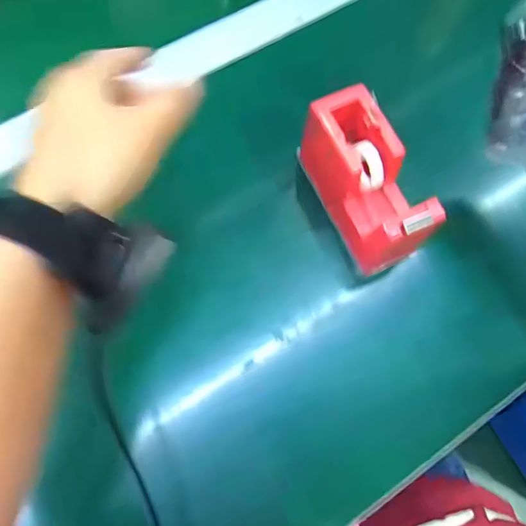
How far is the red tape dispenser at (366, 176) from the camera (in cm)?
34.7
